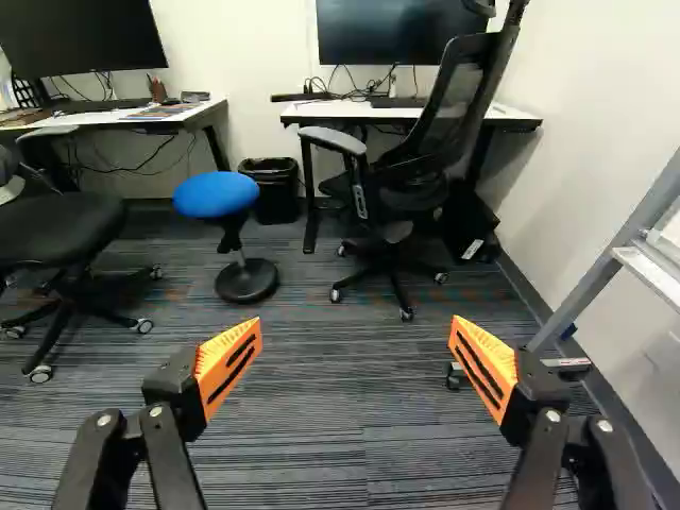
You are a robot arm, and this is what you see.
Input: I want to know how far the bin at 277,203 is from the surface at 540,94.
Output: Roughly 1.62 m in a straight line.
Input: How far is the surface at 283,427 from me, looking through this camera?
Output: It's 0.89 m away.
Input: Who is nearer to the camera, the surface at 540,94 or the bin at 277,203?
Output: Closer: the surface at 540,94
